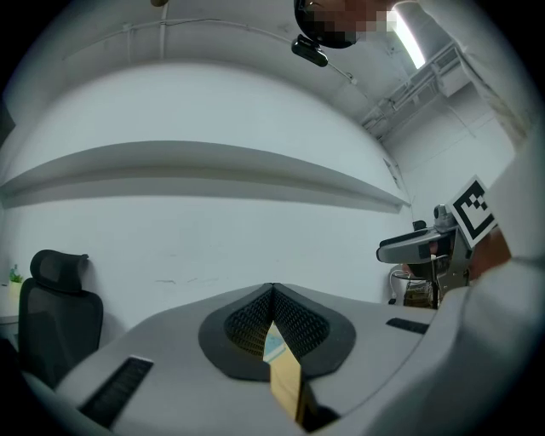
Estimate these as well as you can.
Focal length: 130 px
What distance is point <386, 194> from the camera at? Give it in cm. 117.8 cm
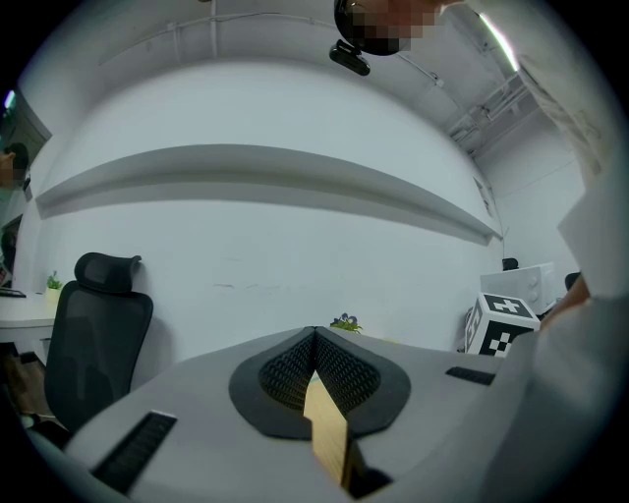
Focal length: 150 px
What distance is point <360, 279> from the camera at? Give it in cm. 63.6 cm
